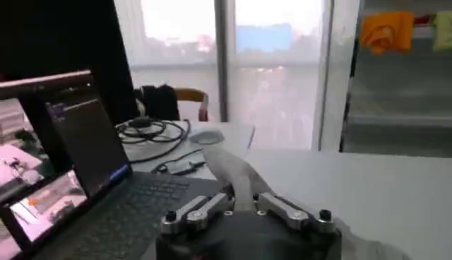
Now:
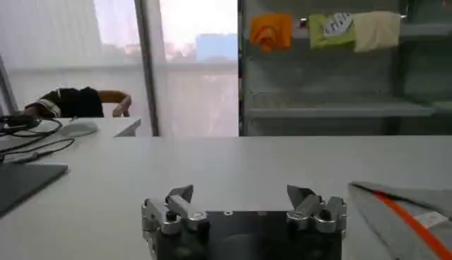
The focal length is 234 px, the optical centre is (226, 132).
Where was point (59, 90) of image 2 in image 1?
[142, 88]
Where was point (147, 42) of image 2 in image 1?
[223, 39]
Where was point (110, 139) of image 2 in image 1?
[245, 149]
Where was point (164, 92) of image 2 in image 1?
[237, 90]
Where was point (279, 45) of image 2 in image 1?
[395, 47]
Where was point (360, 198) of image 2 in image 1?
out of view
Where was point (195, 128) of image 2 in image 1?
[265, 127]
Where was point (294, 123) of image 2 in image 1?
[383, 128]
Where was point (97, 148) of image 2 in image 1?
[244, 160]
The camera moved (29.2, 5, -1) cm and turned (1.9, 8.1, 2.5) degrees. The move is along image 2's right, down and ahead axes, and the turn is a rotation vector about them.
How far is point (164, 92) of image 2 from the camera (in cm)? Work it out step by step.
Same point in image 1: (237, 90)
Lens distortion: small
Without the rotation = (237, 90) rotated by (-1.9, -8.1, -2.5) degrees = (202, 98)
Disparity in x = 202 − 164 = 38 px
Pixels from centre = 202 − 226 = -24 px
Depth = (focal length × move right − pixels from centre × move ahead) / disparity = (234 × 29.2 − (-24) × (-1)) / 38 = (6832.8 − 24) / 38 = 6808.8 / 38 = 179.2 cm
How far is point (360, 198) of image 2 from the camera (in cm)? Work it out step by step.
Same point in image 1: out of view, so can't triangulate
Depth by eye ≈ 32.2 cm
